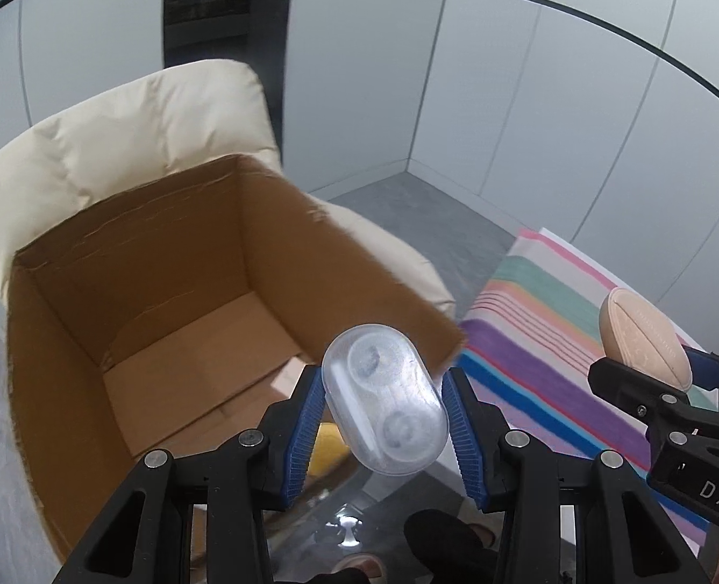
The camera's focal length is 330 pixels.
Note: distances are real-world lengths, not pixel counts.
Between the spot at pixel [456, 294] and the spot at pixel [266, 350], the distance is 83.8 centimeters.
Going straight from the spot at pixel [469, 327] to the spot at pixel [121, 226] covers 44.3 centimeters.
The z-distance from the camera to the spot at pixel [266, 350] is 40.8 centimeters.
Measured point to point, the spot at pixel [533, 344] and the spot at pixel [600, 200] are 99.0 centimeters apart.
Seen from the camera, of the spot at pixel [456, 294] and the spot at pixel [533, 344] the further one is the spot at pixel [456, 294].
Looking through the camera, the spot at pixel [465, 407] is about 9.1 centimeters away.
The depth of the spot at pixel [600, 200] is 98.8 centimeters.
